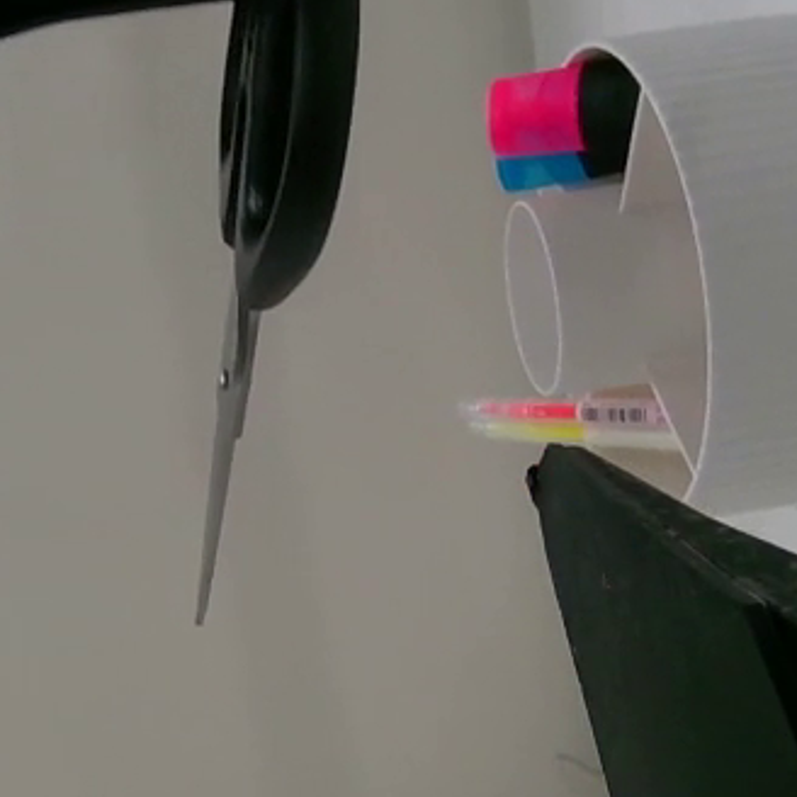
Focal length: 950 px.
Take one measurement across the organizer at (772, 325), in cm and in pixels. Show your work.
Actual size ~ 13.2 cm
Endpoints: (732, 22), (796, 501)
Size in pixels = sqrt((796 - 732)**2 + (501 - 22)**2) = 483 px
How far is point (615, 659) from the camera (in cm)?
11.5
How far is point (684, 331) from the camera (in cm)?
26.7
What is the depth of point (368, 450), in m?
0.75
